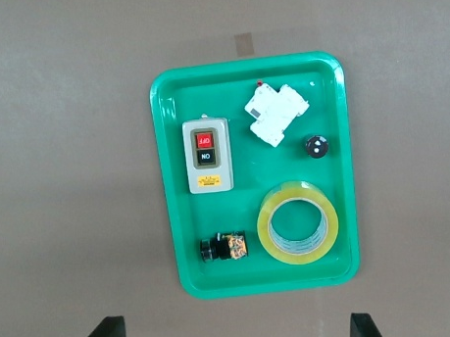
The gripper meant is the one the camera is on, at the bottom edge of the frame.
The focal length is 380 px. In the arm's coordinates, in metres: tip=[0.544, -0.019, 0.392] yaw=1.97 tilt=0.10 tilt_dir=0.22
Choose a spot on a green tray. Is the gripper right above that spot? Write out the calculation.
Green tray: at (216, 90)
Going straight down, the gripper lands at: (261, 171)
Gap right in the picture: about -0.061 m
Gap up in the picture: about 0.117 m
Picture right, in the arm's axes = (cos(yaw), sin(yaw)) = (cos(1.97), sin(1.97)) = (-0.389, 0.921)
Picture up, in the arm's axes = (-sin(yaw), cos(yaw)) = (-0.921, -0.389)
Move = gap right * picture right + gap up * picture up = -0.061 * (-0.389, 0.921) + 0.117 * (-0.921, -0.389) = (-0.084, -0.102) m
Goal = tip + move = (0.544, -0.019) + (-0.084, -0.102) = (0.460, -0.121) m
Distance to move = sqrt((-0.084)^2 + (-0.102)^2) = 0.132 m
Lined up (within 0.02 m)? 0.132 >= 0.02, so no
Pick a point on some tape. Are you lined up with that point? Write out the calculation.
Tape: at (292, 252)
Going straight down, the gripper lands at: (261, 171)
Gap right in the picture: about 0.042 m
Gap up in the picture: about -0.109 m
Picture right, in the arm's axes = (cos(yaw), sin(yaw)) = (cos(1.97), sin(1.97)) = (-0.389, 0.921)
Picture up, in the arm's axes = (-sin(yaw), cos(yaw)) = (-0.921, -0.389)
Move = gap right * picture right + gap up * picture up = 0.042 * (-0.389, 0.921) + (-0.109) * (-0.921, -0.389) = (0.084, 0.081) m
Goal = tip + move = (0.544, -0.019) + (0.084, 0.081) = (0.628, 0.062) m
Distance to move = sqrt(0.084^2 + 0.081^2) = 0.117 m
Lined up (within 0.02 m)? 0.117 >= 0.02, so no
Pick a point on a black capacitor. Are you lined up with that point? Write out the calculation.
Black capacitor: at (316, 145)
Going straight down, the gripper lands at: (261, 171)
Gap right in the picture: about 0.074 m
Gap up in the picture: about 0.042 m
Picture right, in the arm's axes = (cos(yaw), sin(yaw)) = (cos(1.97), sin(1.97)) = (-0.389, 0.921)
Picture up, in the arm's axes = (-sin(yaw), cos(yaw)) = (-0.921, -0.389)
Move = gap right * picture right + gap up * picture up = 0.074 * (-0.389, 0.921) + 0.042 * (-0.921, -0.389) = (-0.067, 0.052) m
Goal = tip + move = (0.544, -0.019) + (-0.067, 0.052) = (0.477, 0.033) m
Distance to move = sqrt((-0.067)^2 + 0.052^2) = 0.085 m
Lined up (within 0.02 m)? 0.085 >= 0.02, so no
